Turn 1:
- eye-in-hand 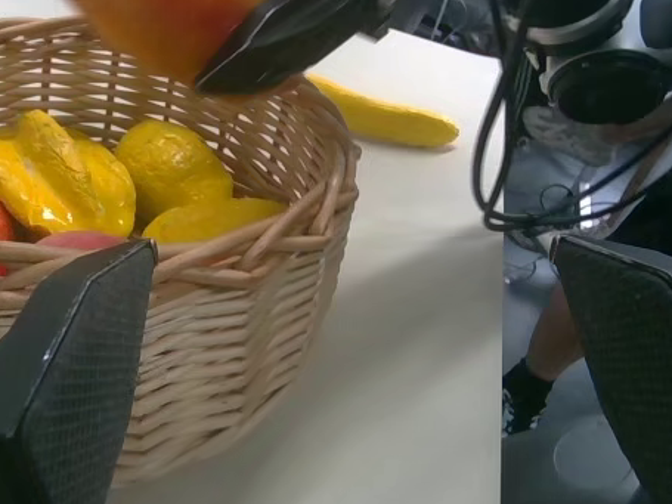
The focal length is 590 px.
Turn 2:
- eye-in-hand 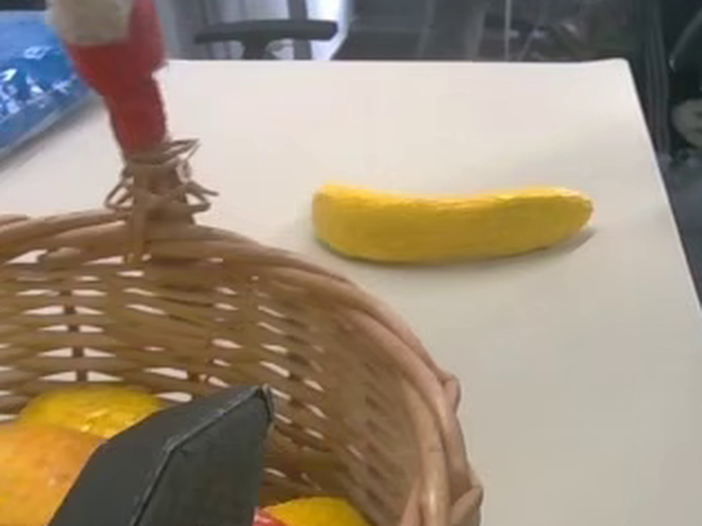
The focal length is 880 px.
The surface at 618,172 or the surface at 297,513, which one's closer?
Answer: surface at 297,513
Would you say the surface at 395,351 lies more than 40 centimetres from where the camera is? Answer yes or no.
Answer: No.
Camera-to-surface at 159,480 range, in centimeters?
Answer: 7
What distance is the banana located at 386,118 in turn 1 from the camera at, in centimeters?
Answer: 47
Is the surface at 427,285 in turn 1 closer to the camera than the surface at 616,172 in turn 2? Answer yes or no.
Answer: Yes.
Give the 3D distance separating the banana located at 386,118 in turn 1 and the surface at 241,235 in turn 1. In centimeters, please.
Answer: 33
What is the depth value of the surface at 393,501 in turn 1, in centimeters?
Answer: 24
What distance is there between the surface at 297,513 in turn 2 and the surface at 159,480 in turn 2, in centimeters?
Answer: 15
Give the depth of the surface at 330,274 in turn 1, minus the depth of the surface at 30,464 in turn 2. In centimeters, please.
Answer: 4
